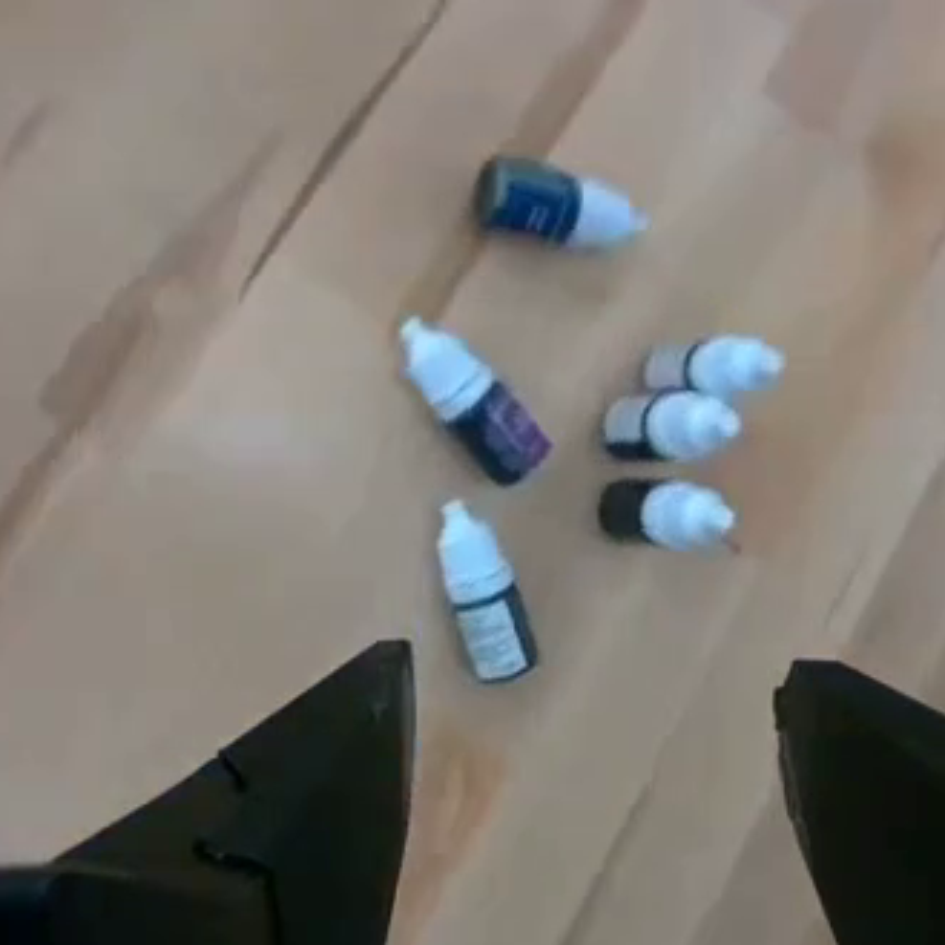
(1) Can you tell me the distance from the gripper's fingers to the small white-capped bottle near (670, 426), in millimetres?
Solution: 143 millimeters
